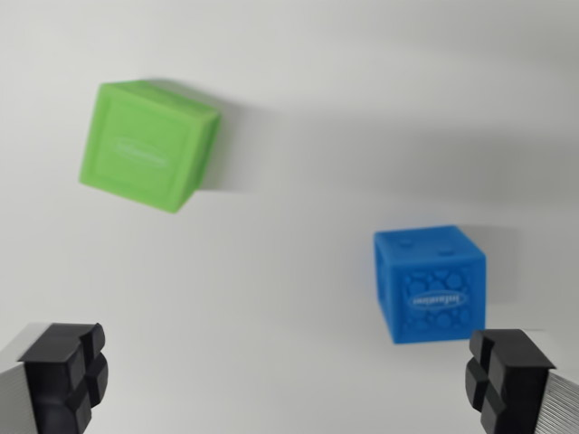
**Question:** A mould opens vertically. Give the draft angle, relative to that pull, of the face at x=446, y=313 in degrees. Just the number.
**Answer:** 89

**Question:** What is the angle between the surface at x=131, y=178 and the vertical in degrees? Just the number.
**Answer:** 89

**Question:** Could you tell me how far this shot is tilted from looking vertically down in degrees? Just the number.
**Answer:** 17

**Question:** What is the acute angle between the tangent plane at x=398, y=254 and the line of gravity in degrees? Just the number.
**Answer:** 2

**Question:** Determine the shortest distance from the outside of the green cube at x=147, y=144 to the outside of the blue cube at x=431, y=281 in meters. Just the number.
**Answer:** 0.12

